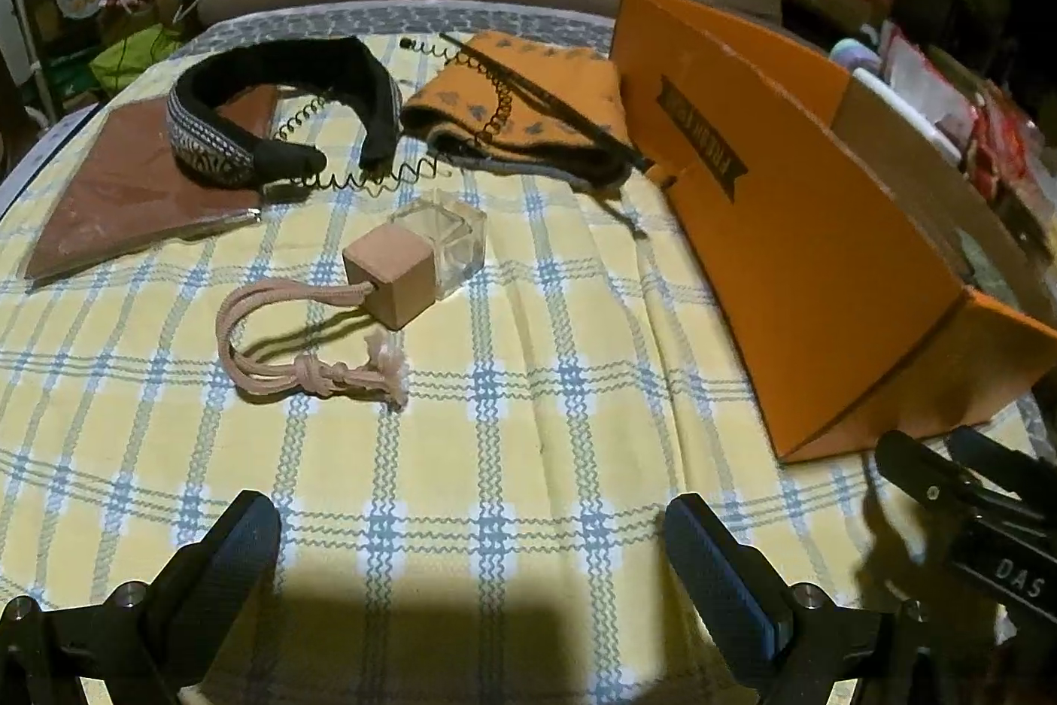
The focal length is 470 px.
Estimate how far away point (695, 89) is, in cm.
16.5
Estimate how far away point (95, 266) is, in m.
0.171
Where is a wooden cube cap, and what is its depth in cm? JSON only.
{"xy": [390, 256], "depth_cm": 14.6}
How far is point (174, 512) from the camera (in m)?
0.115
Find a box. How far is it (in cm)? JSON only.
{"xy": [833, 232], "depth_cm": 10.4}
